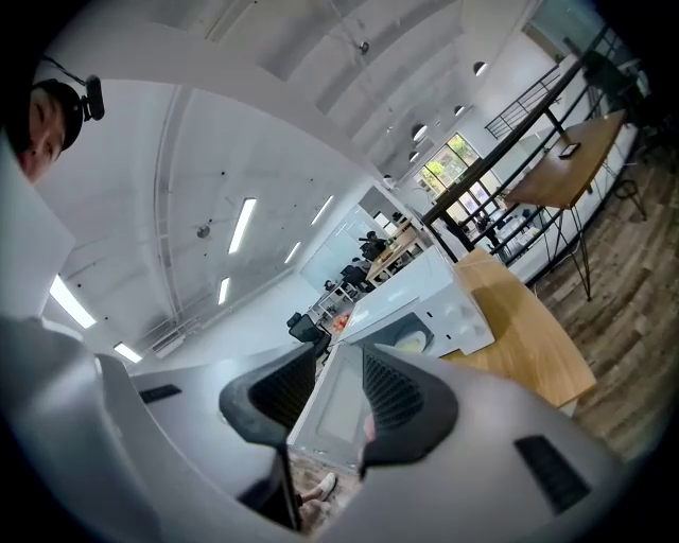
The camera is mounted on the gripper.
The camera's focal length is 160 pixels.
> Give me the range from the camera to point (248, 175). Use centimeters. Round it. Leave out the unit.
278
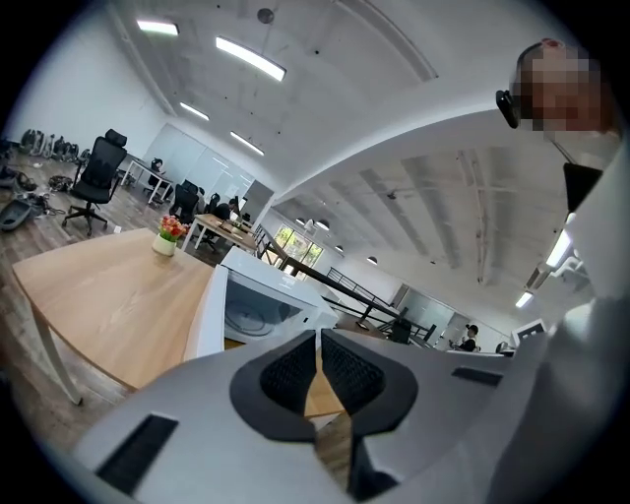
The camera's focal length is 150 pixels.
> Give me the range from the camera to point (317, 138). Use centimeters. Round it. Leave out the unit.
332
